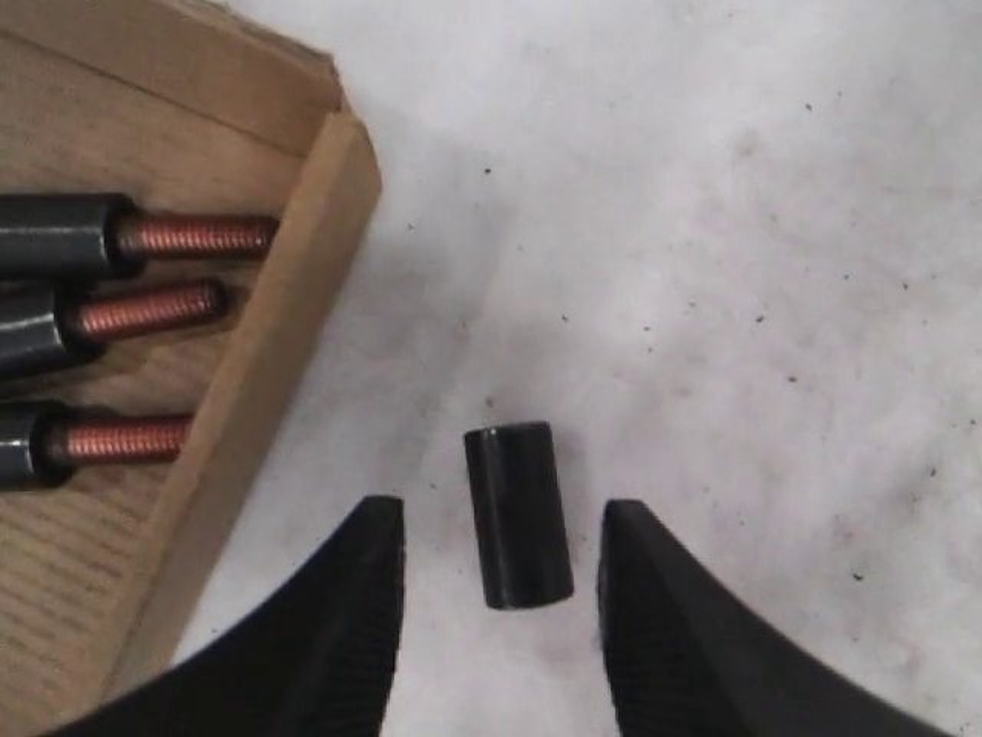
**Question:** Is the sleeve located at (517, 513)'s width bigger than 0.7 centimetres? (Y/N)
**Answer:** Y.

